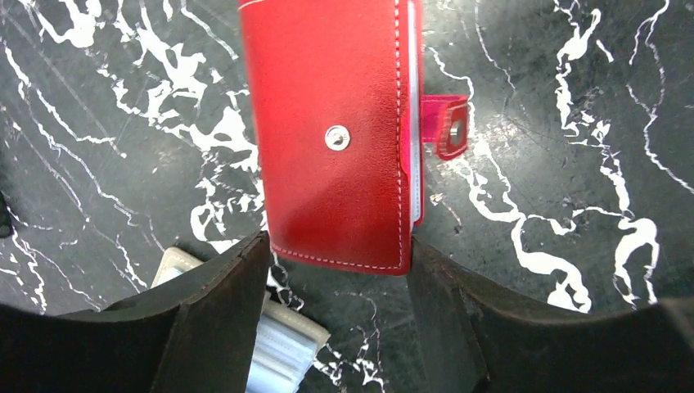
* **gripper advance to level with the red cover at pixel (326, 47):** 3.2 cm
